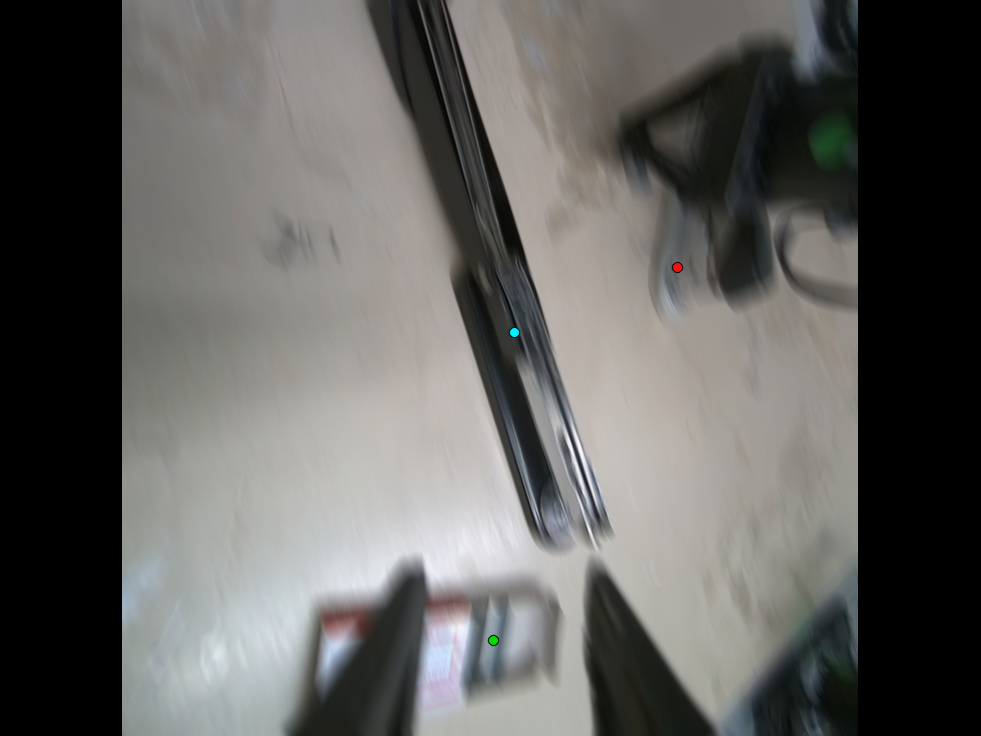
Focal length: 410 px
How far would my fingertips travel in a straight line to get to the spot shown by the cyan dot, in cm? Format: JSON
{"estimate_cm": 12.0}
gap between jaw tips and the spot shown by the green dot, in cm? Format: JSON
{"estimate_cm": 14.1}
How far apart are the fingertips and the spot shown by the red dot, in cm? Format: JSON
{"estimate_cm": 26.2}
